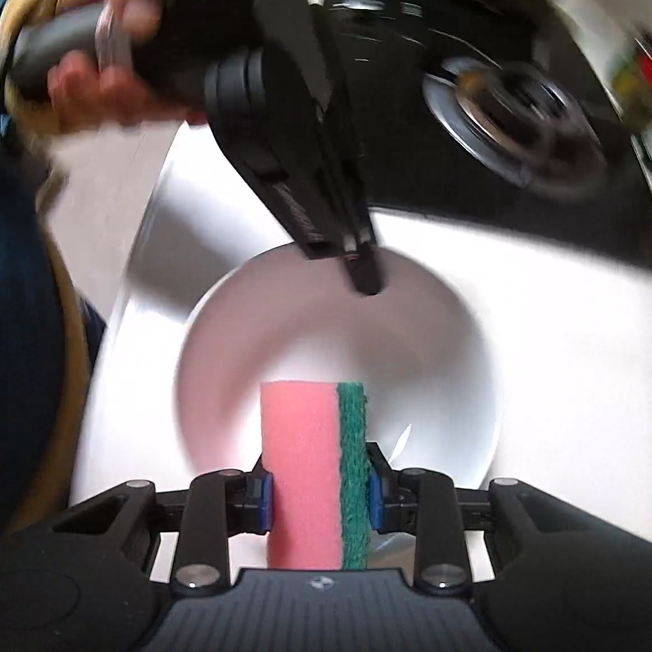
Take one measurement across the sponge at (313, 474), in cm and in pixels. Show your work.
True size: about 2.9 cm
Edge pixels: (272, 478), (374, 470)
Size in pixels = sqrt((374 - 272)^2 + (478 - 470)^2) = 102 px
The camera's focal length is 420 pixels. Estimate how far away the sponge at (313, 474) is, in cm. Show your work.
Depth = focal length * true size / size in pixels = 420 * 2.9 / 102 = 11.9 cm
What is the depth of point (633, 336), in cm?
27.7
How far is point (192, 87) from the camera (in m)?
0.117
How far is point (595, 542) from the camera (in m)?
0.055
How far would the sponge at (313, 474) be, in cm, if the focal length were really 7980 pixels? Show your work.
Depth = focal length * true size / size in pixels = 7980 * 2.9 / 102 = 226.9 cm
